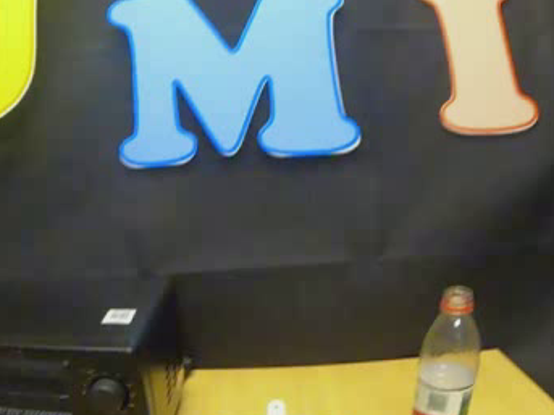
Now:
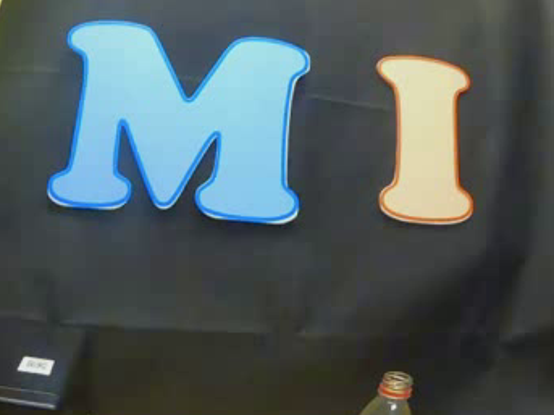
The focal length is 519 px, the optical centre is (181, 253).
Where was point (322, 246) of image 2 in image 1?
[390, 169]
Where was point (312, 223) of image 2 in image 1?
[377, 148]
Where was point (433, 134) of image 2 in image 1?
[483, 46]
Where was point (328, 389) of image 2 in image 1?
[417, 310]
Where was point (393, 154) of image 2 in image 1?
[446, 70]
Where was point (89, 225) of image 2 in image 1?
[164, 181]
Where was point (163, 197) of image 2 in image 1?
[228, 145]
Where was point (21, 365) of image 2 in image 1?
[106, 318]
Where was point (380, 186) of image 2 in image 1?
[439, 103]
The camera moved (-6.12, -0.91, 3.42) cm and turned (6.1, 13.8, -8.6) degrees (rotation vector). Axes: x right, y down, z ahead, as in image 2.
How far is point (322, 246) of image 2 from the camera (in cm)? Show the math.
Match in image 1: (390, 169)
Lens distortion: too large to triangulate
Depth: about 69.6 cm
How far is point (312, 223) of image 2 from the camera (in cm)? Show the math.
Match in image 1: (377, 148)
Lens distortion: too large to triangulate
Depth: about 69.3 cm
